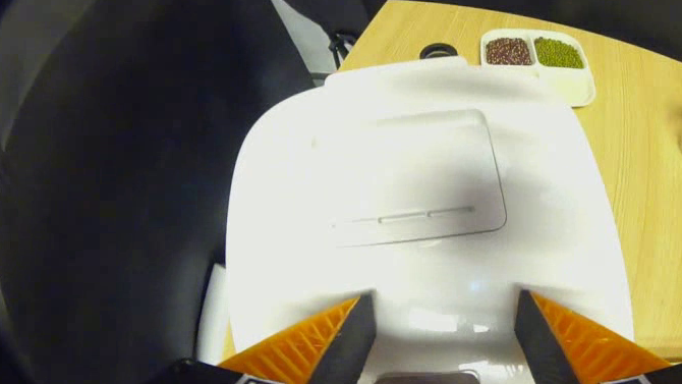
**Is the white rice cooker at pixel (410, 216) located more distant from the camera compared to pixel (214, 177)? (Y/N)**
N.

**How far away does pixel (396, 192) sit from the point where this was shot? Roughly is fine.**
~18 cm.

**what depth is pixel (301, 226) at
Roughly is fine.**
~20 cm.

